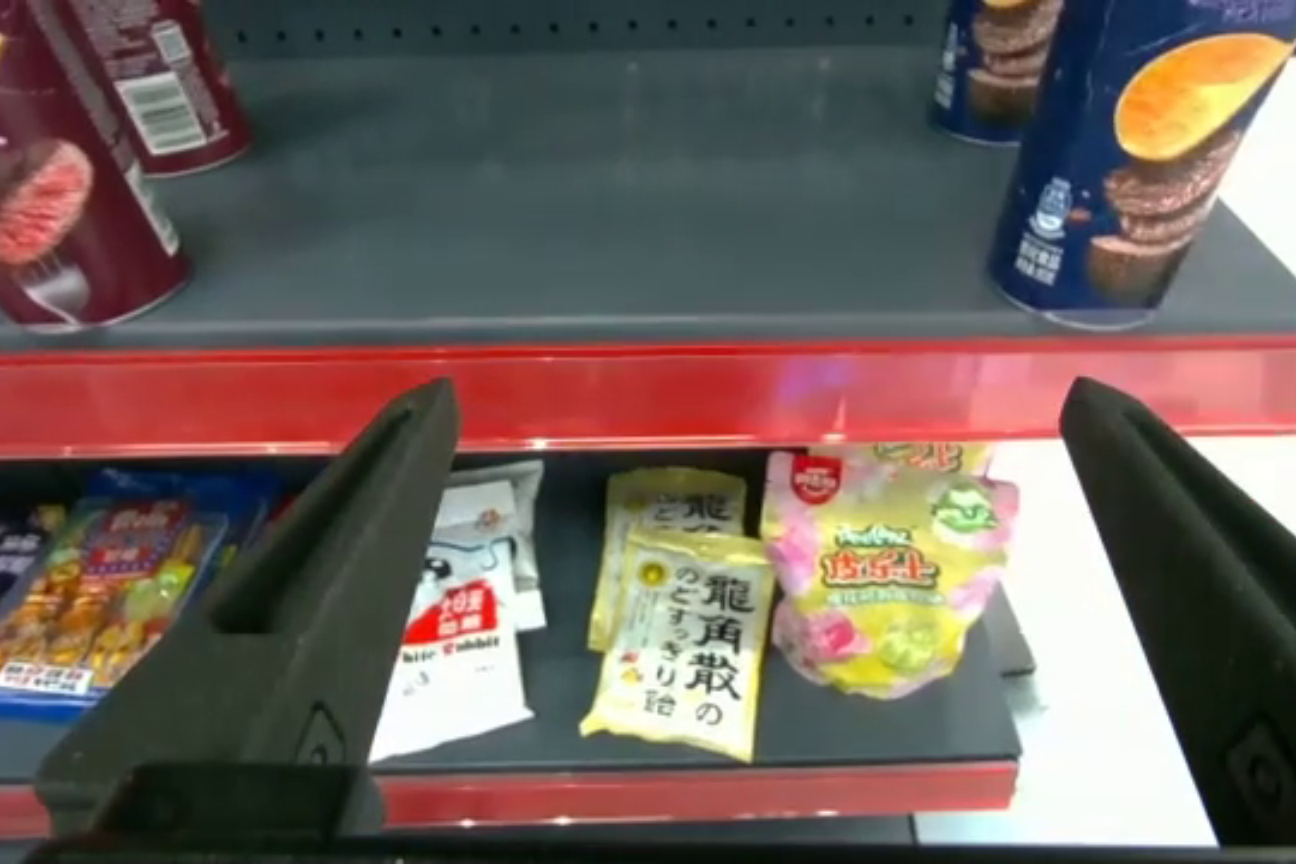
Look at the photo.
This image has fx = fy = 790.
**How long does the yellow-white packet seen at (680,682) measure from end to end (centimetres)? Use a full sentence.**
Measured along its longest side, the yellow-white packet seen at (680,682) is about 18.6 centimeters.

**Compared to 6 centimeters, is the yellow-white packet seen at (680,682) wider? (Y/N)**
Y.

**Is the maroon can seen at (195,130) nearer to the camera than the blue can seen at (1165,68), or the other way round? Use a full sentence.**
Between the blue can seen at (1165,68) and the maroon can seen at (195,130), the one that comes first in depth is the blue can.

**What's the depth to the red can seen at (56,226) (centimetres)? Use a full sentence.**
The camera sees the red can seen at (56,226) at a depth of 26.6 centimeters.

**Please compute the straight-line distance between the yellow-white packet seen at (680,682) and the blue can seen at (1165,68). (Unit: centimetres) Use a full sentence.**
The Euclidean distance from the yellow-white packet seen at (680,682) to the blue can seen at (1165,68) measures 53.3 centimeters.

